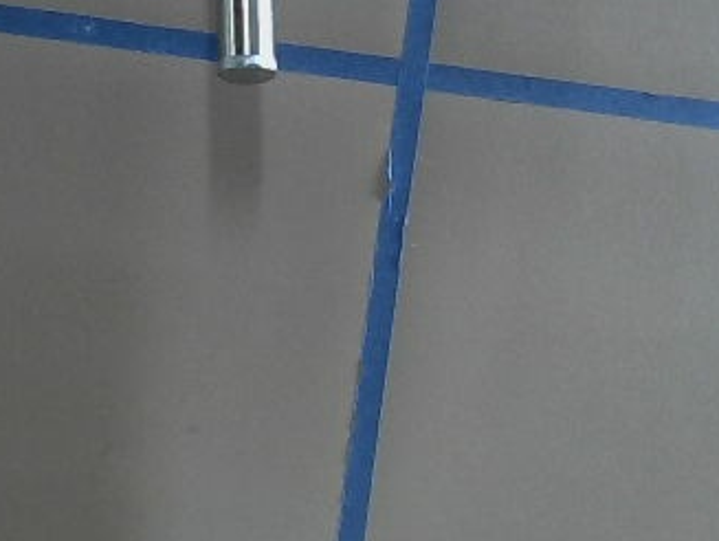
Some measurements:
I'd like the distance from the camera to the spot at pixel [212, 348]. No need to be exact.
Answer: Around 37 cm.
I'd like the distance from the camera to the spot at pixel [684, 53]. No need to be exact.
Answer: Around 38 cm.
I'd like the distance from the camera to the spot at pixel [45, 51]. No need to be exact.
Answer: Around 36 cm.
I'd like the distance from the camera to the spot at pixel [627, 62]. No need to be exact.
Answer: Around 38 cm.
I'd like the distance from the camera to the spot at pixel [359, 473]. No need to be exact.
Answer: Around 37 cm.
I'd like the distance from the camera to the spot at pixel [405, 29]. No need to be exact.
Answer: Around 37 cm.
